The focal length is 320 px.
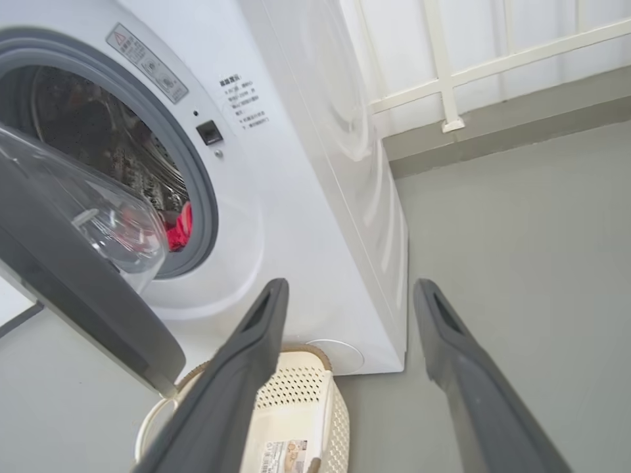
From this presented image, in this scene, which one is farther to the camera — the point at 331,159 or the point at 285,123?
the point at 331,159

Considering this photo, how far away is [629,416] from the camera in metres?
0.35

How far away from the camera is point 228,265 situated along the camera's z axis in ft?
1.54

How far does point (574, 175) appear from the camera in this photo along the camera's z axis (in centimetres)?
71.2

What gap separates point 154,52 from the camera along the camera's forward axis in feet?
1.00

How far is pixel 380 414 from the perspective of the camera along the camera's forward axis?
0.50 metres

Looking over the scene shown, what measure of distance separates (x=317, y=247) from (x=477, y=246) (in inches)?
18.01

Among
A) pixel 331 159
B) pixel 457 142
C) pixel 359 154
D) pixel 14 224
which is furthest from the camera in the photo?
pixel 457 142

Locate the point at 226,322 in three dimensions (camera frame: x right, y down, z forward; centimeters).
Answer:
(-14.3, 13.8, 53.0)

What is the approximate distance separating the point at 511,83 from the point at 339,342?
1.03m

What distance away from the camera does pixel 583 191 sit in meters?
0.66

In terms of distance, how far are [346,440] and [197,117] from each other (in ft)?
1.46

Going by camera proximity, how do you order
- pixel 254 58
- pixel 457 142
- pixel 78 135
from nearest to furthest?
1. pixel 254 58
2. pixel 78 135
3. pixel 457 142

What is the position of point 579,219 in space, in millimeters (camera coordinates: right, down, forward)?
(535, -34, 609)

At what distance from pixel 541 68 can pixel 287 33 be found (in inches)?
40.83

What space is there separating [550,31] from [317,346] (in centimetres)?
108.6

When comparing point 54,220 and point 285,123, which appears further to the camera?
point 285,123

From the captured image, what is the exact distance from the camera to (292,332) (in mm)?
506

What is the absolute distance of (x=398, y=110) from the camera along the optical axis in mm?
1089

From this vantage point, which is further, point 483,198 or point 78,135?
point 483,198

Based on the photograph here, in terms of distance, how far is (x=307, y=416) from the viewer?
1.745ft

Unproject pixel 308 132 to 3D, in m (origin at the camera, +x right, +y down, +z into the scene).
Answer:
(-0.007, -0.106, 0.330)

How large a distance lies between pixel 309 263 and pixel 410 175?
74.6 centimetres
